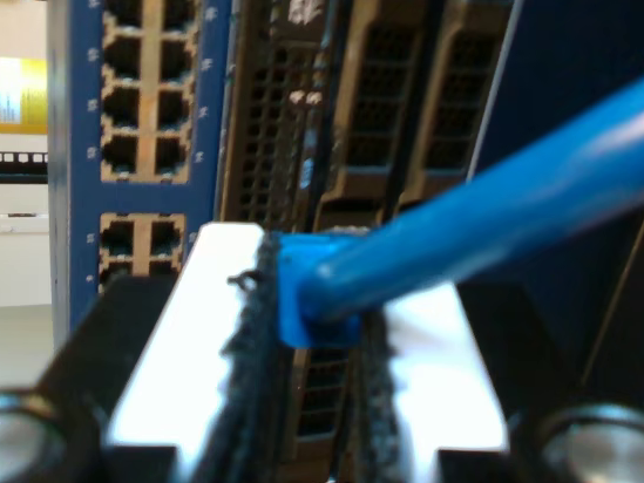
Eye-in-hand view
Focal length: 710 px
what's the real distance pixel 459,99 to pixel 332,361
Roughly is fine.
Roughly 4 in.
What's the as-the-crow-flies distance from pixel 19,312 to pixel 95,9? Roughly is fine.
~110 in
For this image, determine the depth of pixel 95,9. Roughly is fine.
Around 7 in.
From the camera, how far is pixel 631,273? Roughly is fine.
I'd say 12 in.
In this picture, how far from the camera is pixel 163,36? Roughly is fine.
It's about 8 in away.
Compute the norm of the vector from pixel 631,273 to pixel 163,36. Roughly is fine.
Around 8 in.
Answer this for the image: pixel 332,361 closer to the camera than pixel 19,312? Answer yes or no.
yes
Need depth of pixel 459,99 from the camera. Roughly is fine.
Its depth is about 9 in.
